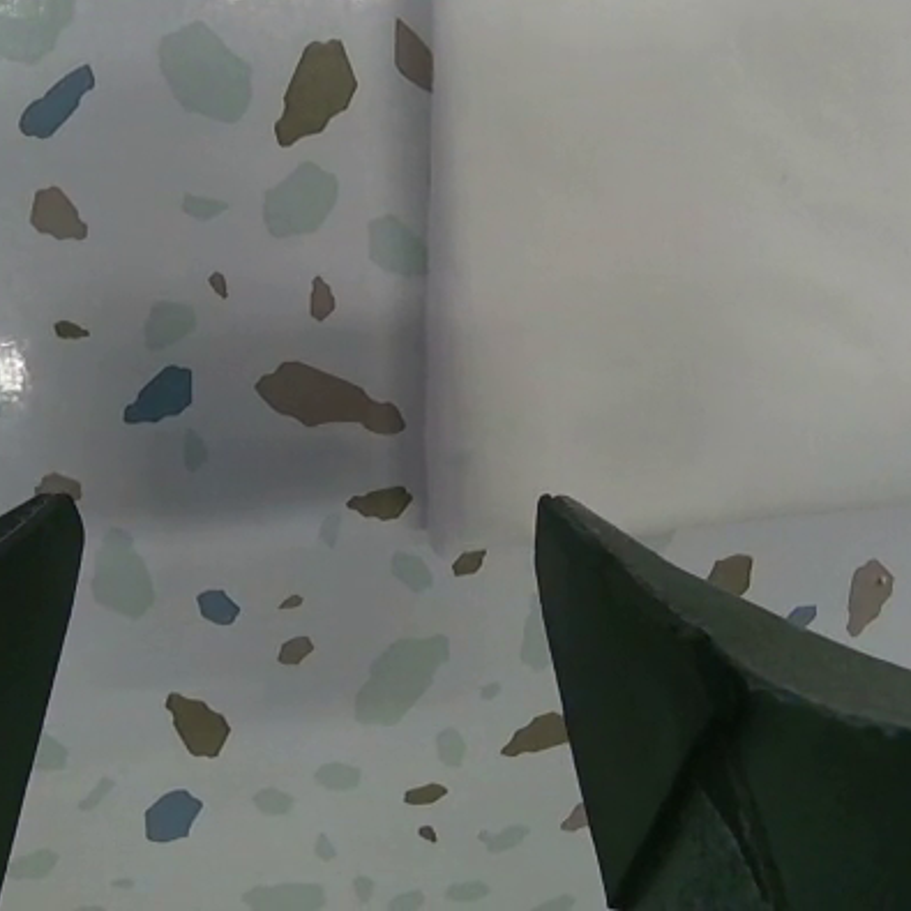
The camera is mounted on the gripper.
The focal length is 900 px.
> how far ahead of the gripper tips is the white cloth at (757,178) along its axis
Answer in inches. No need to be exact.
Roughly 3 in.
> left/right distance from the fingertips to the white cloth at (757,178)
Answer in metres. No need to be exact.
Right: 0.09 m.
